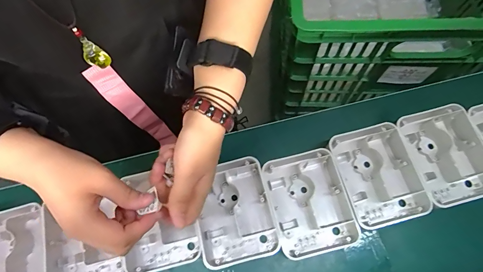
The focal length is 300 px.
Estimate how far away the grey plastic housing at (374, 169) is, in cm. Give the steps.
Endpoints: (362, 128), (399, 222)
Real size ≈ 14.0 cm
Size in the image = √((399 − 362)² + (222 − 128)²) = 101 px
Distance = focal length × real size ÷ size in the image = 300 × 14.0 ÷ 101 = 41.6 cm
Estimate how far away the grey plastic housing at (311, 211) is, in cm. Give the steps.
Endpoints: (297, 154), (324, 253)
Real size ≈ 13.9 cm
Size in the image = √((324 − 297)² + (253 − 154)²) = 103 px
Distance = focal length × real size ÷ size in the image = 300 × 13.9 ÷ 103 = 40.5 cm
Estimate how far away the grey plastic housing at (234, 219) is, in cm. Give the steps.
Endpoints: (219, 164), (245, 261)
Real size ≈ 13.7 cm
Size in the image = √((245 − 219)² + (261 − 164)²) = 100 px
Distance = focal length × real size ÷ size in the image = 300 × 13.7 ÷ 100 = 41.1 cm
